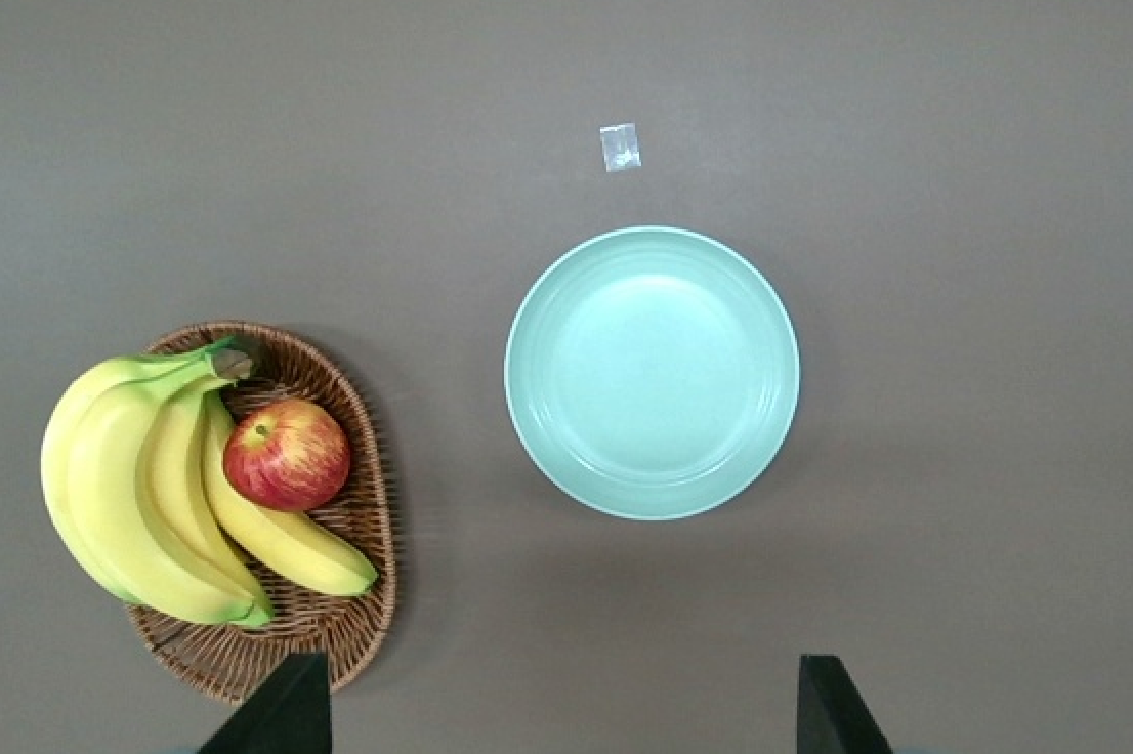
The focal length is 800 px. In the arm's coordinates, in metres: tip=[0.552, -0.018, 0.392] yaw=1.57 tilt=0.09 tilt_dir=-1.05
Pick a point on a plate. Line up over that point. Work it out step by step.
Plate: at (654, 373)
Spot straight below the gripper: (644, 387)
Gap right in the image ≈ 0.007 m
Gap up in the image ≈ 0.010 m
Image right, in the arm's axes = (cos(yaw), sin(yaw)) = (cos(1.57), sin(1.57)) = (0.001, 1.000)
Image up, in the arm's axes = (-sin(yaw), cos(yaw)) = (-1.000, 0.001)
Move = gap right × image right + gap up × image up = 0.007 × (0.001, 1.000) + 0.010 × (-1.000, 0.001) = (-0.010, 0.007) m
New position = tip + move = (0.552, -0.018) + (-0.010, 0.007) = (0.542, -0.011) m
Length of the move = √((-0.010)² + 0.007²) = 0.012 m
Lined up before the move (within 0.02 m)? 0.012 < 0.02, so yes
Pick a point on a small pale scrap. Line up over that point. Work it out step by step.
Small pale scrap: at (621, 156)
Spot straight below the gripper: (644, 387)
Gap right in the image ≈ -0.013 m
Gap up in the image ≈ 0.158 m
Image right, in the arm's axes = (cos(yaw), sin(yaw)) = (cos(1.57), sin(1.57)) = (0.001, 1.000)
Image up, in the arm's axes = (-sin(yaw), cos(yaw)) = (-1.000, 0.001)
Move = gap right × image right + gap up × image up = -0.013 × (0.001, 1.000) + 0.158 × (-1.000, 0.001) = (-0.158, -0.013) m
New position = tip + move = (0.552, -0.018) + (-0.158, -0.013) = (0.394, -0.031) m
Length of the move = √((-0.158)² + (-0.013)²) = 0.159 m
Lined up before the move (within 0.02 m)? 0.159 ≥ 0.02, so no
